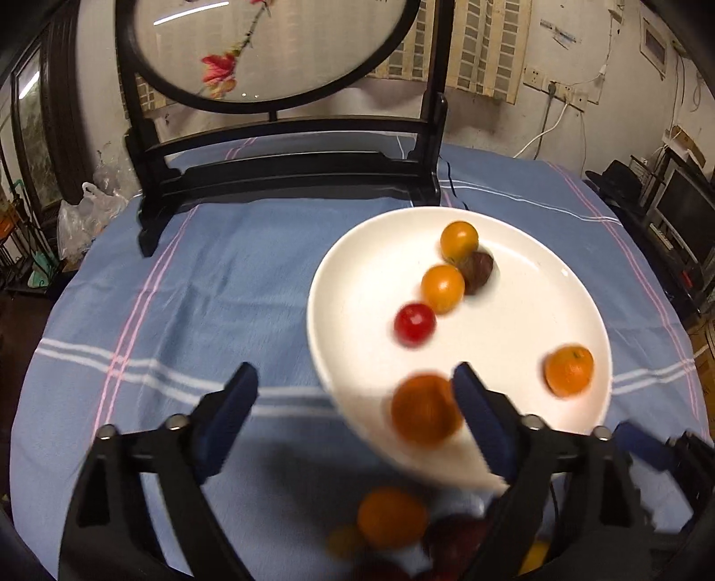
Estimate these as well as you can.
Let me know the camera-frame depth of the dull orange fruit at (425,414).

The depth is 12.4 cm.

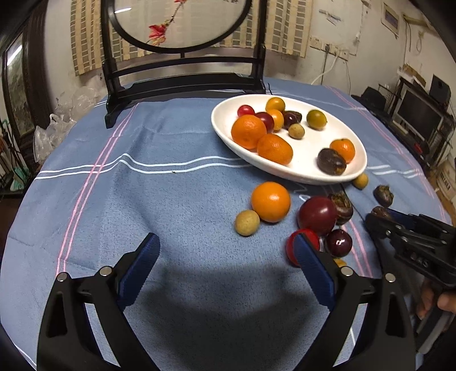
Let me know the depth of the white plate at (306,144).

The depth is 25.5 cm.

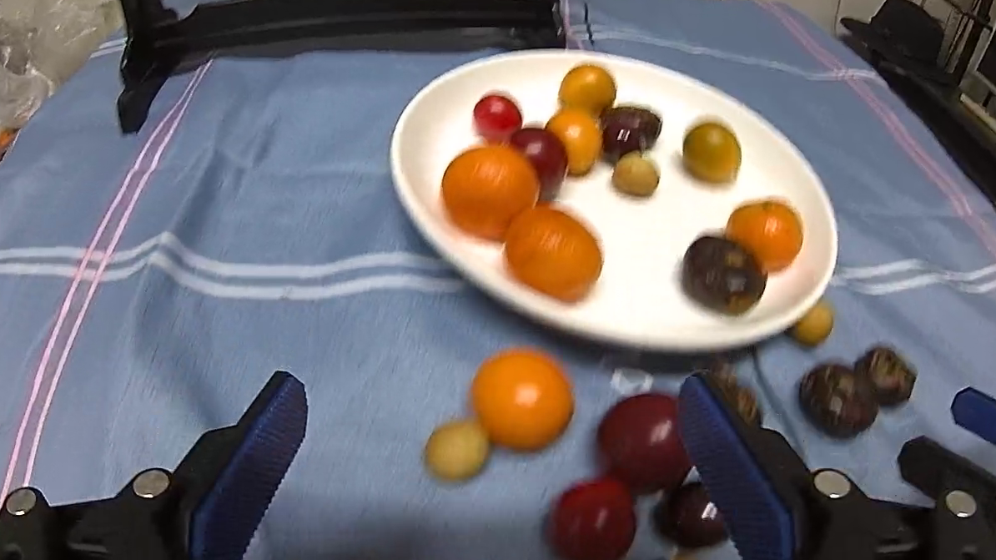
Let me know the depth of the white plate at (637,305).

The depth is 23.1 cm.

